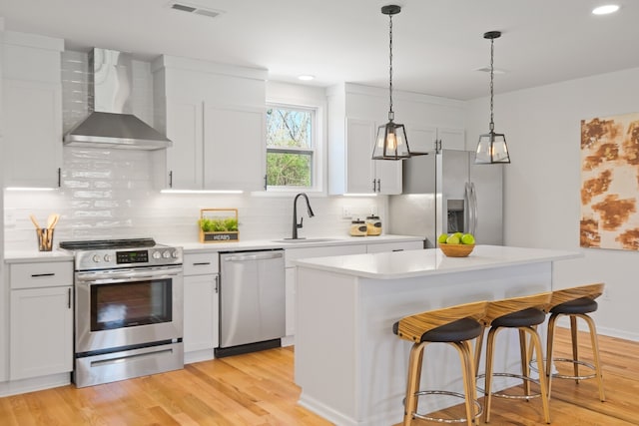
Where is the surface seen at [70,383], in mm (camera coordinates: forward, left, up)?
(4051, 1812, -1242)

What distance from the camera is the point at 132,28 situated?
4.02m

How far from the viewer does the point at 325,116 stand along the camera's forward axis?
604 cm

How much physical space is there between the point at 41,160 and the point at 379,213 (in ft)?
12.0

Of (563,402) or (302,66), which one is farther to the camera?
(302,66)

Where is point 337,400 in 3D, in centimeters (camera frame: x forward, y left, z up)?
(323, -11, -109)

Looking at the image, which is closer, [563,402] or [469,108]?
[563,402]

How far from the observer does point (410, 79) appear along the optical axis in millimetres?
5633

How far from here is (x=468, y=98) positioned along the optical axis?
22.0 feet

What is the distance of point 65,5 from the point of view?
3.54 meters

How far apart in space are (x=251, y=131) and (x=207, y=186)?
69 centimetres

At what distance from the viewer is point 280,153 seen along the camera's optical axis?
19.2 feet

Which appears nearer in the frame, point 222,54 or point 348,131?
point 222,54

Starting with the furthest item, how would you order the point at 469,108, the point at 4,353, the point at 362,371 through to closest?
the point at 469,108
the point at 4,353
the point at 362,371

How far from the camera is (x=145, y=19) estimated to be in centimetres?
382

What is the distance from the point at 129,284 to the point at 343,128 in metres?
2.74

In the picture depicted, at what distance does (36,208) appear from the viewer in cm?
442

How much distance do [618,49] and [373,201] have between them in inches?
113

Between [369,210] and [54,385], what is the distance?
146 inches

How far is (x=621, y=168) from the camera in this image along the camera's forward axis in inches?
210

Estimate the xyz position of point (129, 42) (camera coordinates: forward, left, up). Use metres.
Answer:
(4.37, 1.49, 1.34)

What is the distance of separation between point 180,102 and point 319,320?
2470 millimetres

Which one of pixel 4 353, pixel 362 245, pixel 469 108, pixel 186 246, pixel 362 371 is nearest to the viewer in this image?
pixel 362 371
